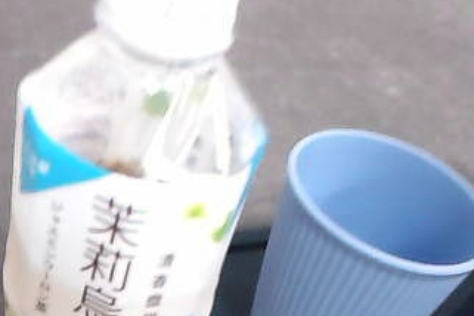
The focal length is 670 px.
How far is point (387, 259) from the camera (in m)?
0.236
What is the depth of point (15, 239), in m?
0.179
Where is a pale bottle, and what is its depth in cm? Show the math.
Position in the image: (124, 266)
Edge pixels: (10, 213), (234, 230)
Size in pixels = sqrt((234 - 10)^2 + (230 - 213)^2) = 225 px
True size ≈ 5.9 cm
Distance = focal length * true size / size in pixels = 670 * 5.9 / 225 = 17.6 cm
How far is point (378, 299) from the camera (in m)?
0.250
